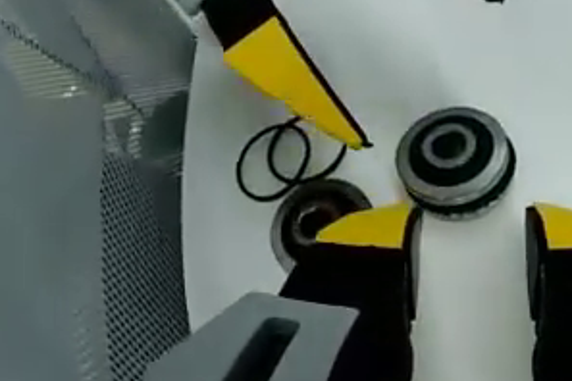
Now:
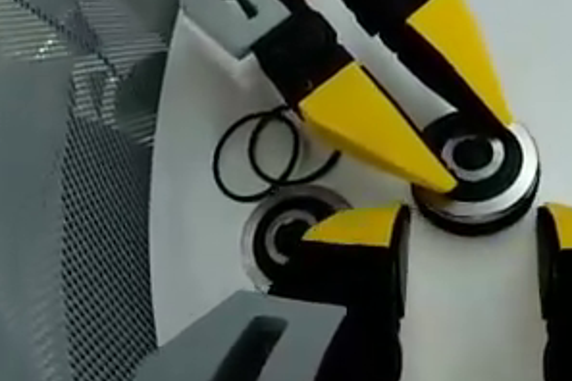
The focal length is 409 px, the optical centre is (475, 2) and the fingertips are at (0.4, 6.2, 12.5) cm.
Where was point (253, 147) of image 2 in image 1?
[271, 154]
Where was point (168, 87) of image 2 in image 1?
[192, 113]
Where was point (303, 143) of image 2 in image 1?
[313, 145]
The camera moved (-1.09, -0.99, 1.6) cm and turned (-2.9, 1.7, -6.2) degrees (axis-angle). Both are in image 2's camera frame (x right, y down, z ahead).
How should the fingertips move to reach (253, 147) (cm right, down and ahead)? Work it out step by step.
Match in image 1: (271, 154)
Lens distortion: large, but it mostly cancels out here
Corrected for the turn = (271, 154) rotated by (2.9, -1.7, 6.2) degrees = (245, 110)
Shift in y = 110 - 147 = -37 px
Pixels from centre = 110 - 2 = 108 px
Depth = (focal length * move down - pixels from centre * move ahead) / shift = (409 * (-0.99) - 108 * 1.6) / (-37) = (-404.91 - 172.8) / (-37) = -577.71 / (-37) = 15.6 cm
Right of the camera ≈ -10.0 cm
Down from the camera ≈ 6.5 cm
From the fingertips = (right, down, depth) - fingertips = (-10.0, 6.5, 15.6) - (0.4, 6.2, 12.5) = (-10.4, 0.3, 3.1) cm
Is that point where the fingertips would close? no
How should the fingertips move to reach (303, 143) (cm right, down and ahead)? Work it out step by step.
Match in image 1: (313, 145)
Lens distortion: large, but it mostly cancels out here
Corrected for the turn = (313, 145) rotated by (2.9, -1.7, 6.2) degrees = (288, 105)
Shift in y = 105 - 143 = -38 px
Pixels from centre = 105 - 2 = 103 px
Depth = (focal length * move down - pixels from centre * move ahead) / shift = (409 * (-0.99) - 103 * 1.6) / (-38) = (-404.91 - 164.8) / (-38) = -569.71 / (-38) = 15.0 cm
Right of the camera ≈ -7.0 cm
Down from the camera ≈ 5.8 cm
From the fingertips = (right, down, depth) - fingertips = (-7.0, 5.8, 15.0) - (0.4, 6.2, 12.5) = (-7.4, -0.4, 2.5) cm
Is that point where the fingertips would close? no
